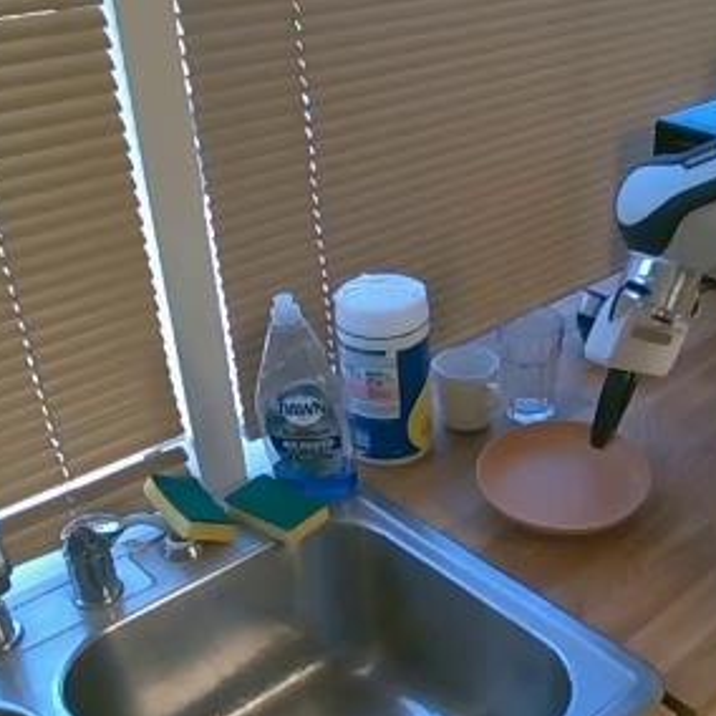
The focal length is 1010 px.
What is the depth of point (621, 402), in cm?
118.0
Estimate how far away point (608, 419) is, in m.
1.179
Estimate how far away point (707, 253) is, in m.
1.030
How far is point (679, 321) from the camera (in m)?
1.191
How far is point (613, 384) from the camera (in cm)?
116.9
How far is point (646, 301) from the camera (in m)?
1.129
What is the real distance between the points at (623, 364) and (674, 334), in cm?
13.3
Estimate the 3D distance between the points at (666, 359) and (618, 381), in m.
0.099
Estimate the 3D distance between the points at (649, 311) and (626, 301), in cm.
4.6
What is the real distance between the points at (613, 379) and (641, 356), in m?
0.041
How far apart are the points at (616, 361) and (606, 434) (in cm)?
11.3
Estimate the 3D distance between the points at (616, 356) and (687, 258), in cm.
13.4
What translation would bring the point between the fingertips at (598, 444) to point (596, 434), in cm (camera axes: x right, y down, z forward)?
-0.4, -1.2, -0.8
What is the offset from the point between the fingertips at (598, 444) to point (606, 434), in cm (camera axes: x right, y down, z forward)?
0.7, -1.3, -1.5
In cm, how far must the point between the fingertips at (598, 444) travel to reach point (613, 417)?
4.2
